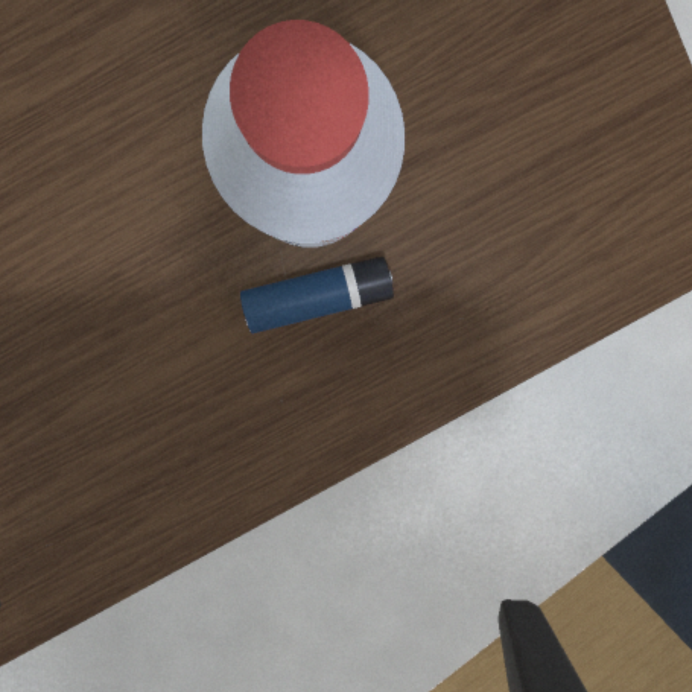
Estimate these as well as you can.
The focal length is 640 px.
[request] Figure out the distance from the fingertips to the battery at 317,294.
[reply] Around 20cm
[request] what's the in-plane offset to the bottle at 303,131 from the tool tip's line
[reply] Right: 1cm; up: 6cm
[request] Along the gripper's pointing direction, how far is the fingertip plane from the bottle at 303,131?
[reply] Around 7cm
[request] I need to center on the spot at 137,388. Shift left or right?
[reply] Left
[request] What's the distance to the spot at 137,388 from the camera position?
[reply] Around 32cm
